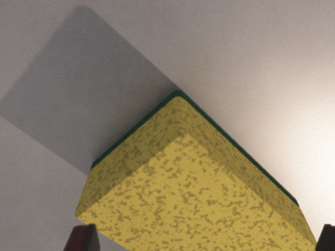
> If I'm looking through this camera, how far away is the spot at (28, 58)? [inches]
5.2
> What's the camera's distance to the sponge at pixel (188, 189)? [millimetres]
123
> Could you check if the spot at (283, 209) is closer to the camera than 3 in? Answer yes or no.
no
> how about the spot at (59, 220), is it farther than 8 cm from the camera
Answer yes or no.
yes
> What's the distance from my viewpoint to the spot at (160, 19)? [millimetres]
124
